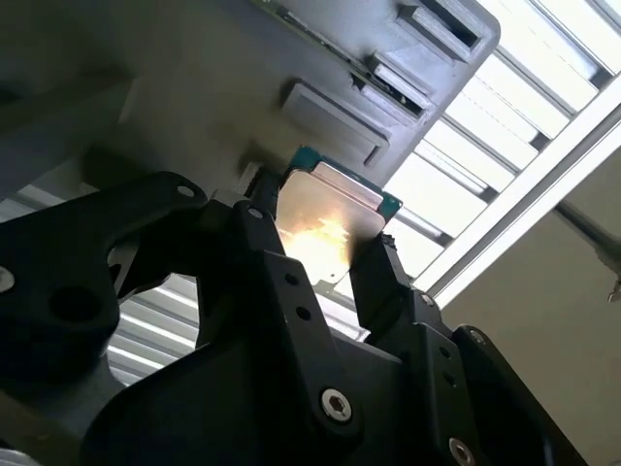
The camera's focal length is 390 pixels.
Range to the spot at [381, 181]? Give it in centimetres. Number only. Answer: 22.3
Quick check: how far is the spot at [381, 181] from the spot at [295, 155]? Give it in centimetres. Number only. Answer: 10.3
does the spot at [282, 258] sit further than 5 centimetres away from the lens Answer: Yes
